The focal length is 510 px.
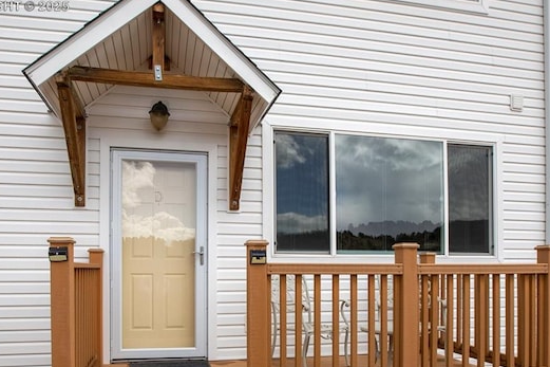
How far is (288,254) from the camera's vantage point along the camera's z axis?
4.94 m

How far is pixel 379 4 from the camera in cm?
541

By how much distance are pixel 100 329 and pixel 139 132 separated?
5.88 ft

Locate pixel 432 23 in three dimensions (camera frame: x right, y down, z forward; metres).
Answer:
(1.71, -1.73, 5.57)

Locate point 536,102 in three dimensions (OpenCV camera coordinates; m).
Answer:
(3.02, -0.94, 5.88)

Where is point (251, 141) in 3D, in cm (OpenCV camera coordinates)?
(-23, -41, 496)

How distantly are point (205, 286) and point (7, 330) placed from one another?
170cm

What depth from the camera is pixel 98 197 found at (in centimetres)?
458

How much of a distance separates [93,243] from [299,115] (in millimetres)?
2288

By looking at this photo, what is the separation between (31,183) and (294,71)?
8.73 feet

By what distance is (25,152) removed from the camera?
176 inches

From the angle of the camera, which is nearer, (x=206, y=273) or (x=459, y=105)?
(x=206, y=273)

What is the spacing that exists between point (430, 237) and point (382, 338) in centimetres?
235

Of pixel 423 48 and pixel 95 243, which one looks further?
pixel 423 48

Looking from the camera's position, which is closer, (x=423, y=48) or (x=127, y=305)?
(x=127, y=305)

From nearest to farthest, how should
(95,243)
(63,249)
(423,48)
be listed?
(63,249) → (95,243) → (423,48)

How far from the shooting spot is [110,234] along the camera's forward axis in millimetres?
4589

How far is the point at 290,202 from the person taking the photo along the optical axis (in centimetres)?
504

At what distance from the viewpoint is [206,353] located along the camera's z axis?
185 inches

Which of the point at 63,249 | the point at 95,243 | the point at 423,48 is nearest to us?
the point at 63,249

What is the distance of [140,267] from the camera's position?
15.4 ft

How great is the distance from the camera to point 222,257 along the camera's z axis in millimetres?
4799

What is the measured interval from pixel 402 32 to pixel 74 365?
4450 mm
